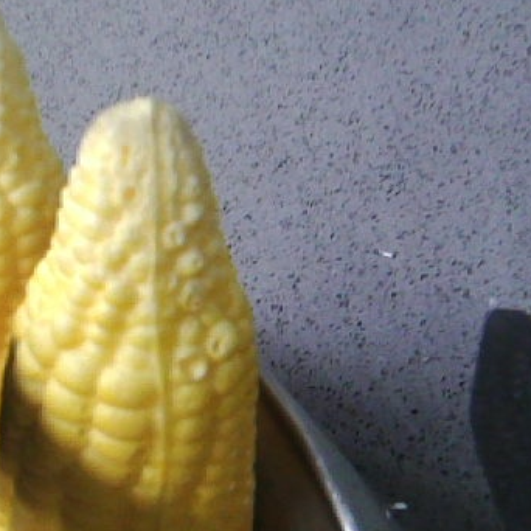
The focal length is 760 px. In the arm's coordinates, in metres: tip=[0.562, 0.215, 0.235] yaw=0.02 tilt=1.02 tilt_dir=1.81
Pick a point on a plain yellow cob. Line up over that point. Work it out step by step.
Plain yellow cob: at (124, 468)
Going straight down, the gripper lands at: (238, 363)
Offset right in the picture ≈ -0.013 m
Offset up in the picture ≈ -0.017 m
Picture right, in the arm's axes = (cos(yaw), sin(yaw)) = (cos(0.02), sin(0.02)) = (1.000, 0.020)
Picture up, in the arm's axes = (-sin(yaw), cos(yaw)) = (-0.020, 1.000)
Move = offset right × picture right + offset up × picture up = -0.013 × (1.000, 0.020) + (-0.017) × (-0.020, 1.000) = (-0.013, -0.017) m
Goal = tip + move = (0.562, 0.215) + (-0.013, -0.017) = (0.549, 0.198) m
Distance to move = √((-0.013)² + (-0.017)²) = 0.021 m
Lined up before moving (within 0.02 m)? 0.021 ≥ 0.02, so no
